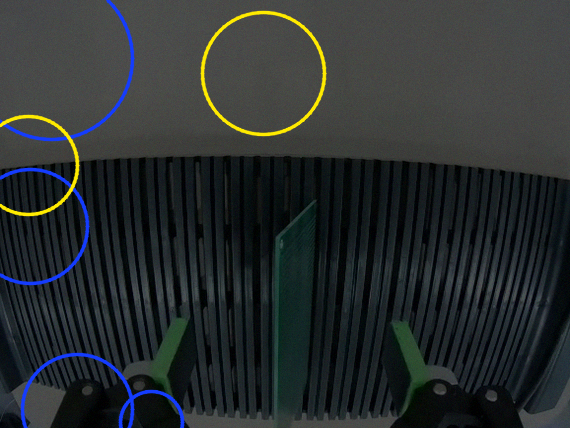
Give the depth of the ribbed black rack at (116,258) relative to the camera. The camera is 194 mm from the ribbed black rack at (116,258).
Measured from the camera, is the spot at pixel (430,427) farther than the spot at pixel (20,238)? No
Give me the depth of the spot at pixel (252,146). Somewhere near 202 mm.
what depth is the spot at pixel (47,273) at That's 199 mm.
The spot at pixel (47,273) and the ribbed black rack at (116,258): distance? Somewhere around 61 mm.
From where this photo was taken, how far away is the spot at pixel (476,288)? Its depth is about 196 mm.
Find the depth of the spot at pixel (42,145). I'd estimate 200 mm.
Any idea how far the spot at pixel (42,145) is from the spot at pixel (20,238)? approx 65 mm
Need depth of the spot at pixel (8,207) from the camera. Its depth is about 190 mm.
